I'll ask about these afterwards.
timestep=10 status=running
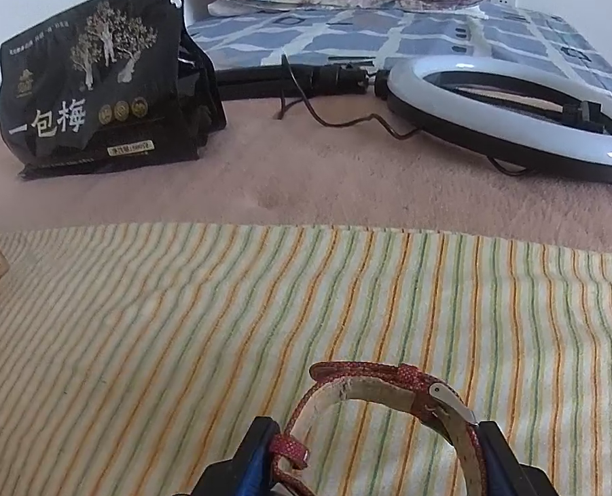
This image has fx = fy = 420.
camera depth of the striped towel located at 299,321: 18.4 cm
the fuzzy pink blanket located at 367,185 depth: 26.6 cm
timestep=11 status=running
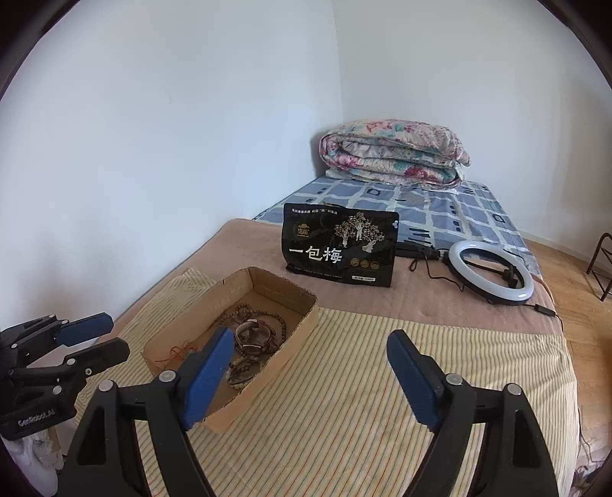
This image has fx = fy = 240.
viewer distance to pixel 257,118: 71.1 cm
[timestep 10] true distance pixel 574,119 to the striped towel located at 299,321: 30.6 cm
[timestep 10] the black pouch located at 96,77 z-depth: 30.3 cm
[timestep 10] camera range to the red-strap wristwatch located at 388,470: 12.8 cm
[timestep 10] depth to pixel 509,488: 7.3 cm
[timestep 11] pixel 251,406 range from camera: 27.9 cm
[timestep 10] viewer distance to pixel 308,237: 22.5 cm
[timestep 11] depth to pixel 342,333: 37.5 cm
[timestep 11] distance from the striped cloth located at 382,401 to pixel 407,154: 104.8 cm
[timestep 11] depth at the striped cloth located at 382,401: 26.9 cm
